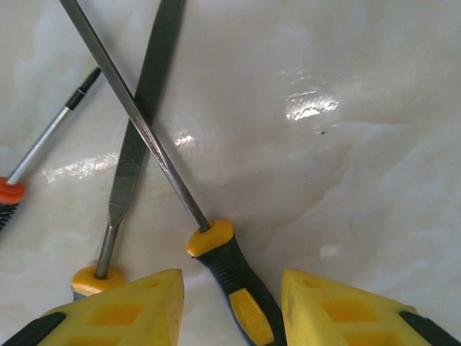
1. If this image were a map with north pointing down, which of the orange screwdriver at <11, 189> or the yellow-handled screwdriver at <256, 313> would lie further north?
the yellow-handled screwdriver
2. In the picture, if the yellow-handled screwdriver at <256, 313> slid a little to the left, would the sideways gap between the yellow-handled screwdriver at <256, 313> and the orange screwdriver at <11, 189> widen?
no
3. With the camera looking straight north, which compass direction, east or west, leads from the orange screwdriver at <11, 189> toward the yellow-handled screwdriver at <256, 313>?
east
